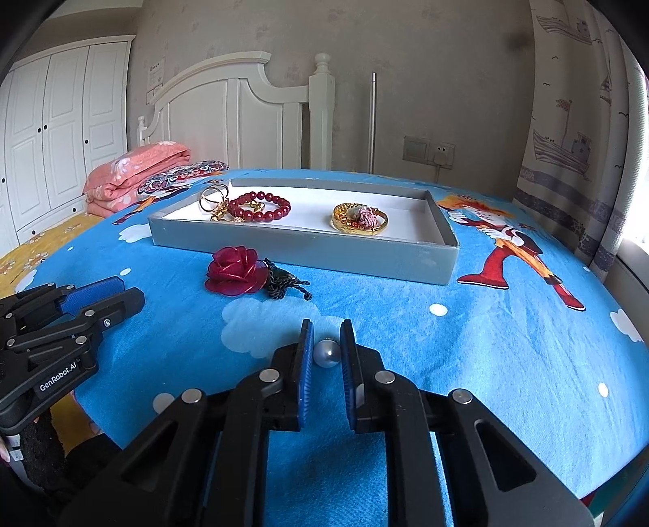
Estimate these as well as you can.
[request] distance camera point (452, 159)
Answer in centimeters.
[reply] Around 71.0 cm.
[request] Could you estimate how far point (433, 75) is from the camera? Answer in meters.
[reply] Roughly 0.593 m.
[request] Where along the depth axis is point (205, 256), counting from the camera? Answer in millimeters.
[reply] 208 mm, roughly.
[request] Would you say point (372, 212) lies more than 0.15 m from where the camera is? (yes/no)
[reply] yes
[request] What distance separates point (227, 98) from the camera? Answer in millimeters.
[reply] I'd say 891 mm.
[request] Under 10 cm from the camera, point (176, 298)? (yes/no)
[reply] no
